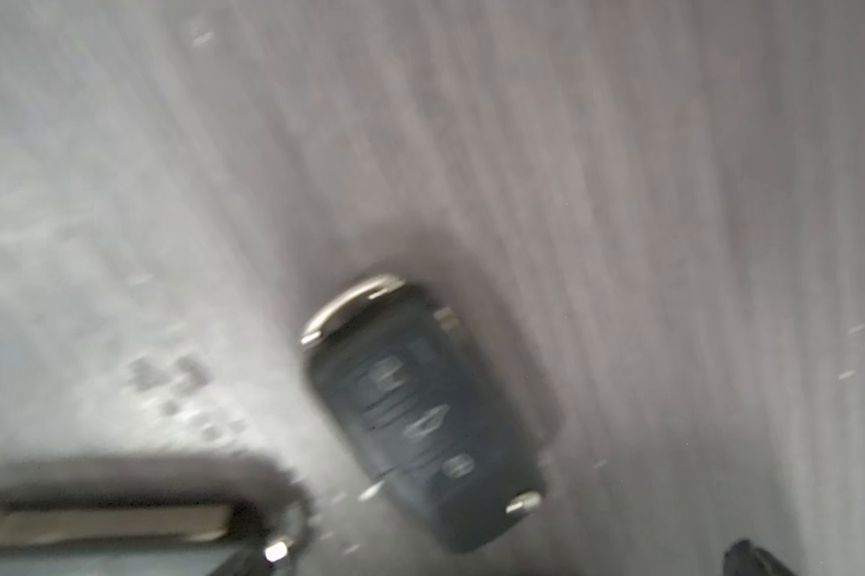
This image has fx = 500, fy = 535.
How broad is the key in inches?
1.4 inches.

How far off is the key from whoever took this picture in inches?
4.3 inches.

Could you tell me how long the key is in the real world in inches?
2.6 inches.

